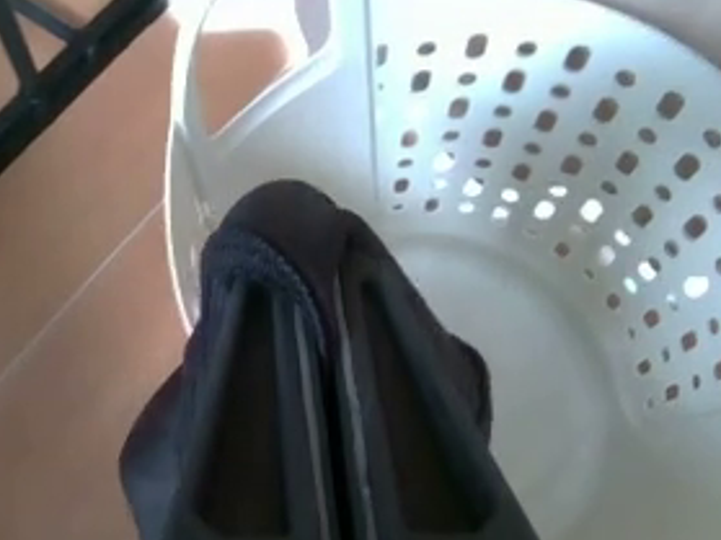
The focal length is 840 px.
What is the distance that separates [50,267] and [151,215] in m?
0.113

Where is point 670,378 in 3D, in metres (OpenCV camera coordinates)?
(0.238, 0.085, 0.682)

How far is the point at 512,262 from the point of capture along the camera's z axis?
31.09 inches

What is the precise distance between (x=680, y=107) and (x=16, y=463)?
1.978 feet

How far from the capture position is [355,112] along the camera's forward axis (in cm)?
61.9

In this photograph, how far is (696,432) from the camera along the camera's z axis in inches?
24.84

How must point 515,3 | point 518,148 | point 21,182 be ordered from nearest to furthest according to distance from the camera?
1. point 515,3
2. point 518,148
3. point 21,182

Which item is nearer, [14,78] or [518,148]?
[518,148]

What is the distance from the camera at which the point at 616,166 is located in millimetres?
651

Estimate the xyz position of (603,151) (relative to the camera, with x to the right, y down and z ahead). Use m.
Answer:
(0.176, -0.087, 0.650)

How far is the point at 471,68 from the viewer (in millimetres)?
615

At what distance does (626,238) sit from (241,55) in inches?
18.32

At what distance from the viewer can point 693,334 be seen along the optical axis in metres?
0.654

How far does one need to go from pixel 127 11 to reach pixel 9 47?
0.174m

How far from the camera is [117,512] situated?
70.5cm

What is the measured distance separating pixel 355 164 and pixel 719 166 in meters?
0.253

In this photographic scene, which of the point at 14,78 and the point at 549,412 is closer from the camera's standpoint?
the point at 549,412

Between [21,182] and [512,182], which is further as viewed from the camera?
[21,182]

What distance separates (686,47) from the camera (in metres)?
0.560

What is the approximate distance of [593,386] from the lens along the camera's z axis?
763 mm

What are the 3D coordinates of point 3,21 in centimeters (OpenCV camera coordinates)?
(-32.8, -22.9, 74.5)

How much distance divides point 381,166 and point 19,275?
0.376 metres

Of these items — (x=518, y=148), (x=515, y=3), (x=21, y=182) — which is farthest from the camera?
(x=21, y=182)
